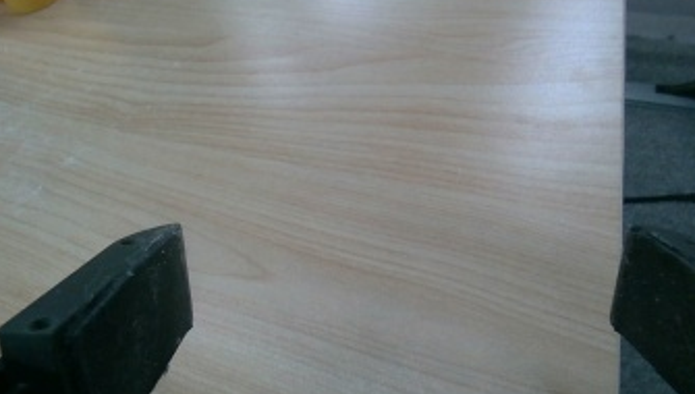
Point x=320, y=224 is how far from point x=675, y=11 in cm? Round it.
~208 centimeters

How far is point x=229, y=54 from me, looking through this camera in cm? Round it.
Roughly 24 centimeters from the viewpoint.

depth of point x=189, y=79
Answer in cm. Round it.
About 23 centimeters.

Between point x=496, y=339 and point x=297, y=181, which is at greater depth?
It would be point x=297, y=181.

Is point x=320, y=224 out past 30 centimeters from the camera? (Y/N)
N

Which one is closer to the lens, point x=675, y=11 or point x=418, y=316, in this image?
Pretty sure it's point x=418, y=316.

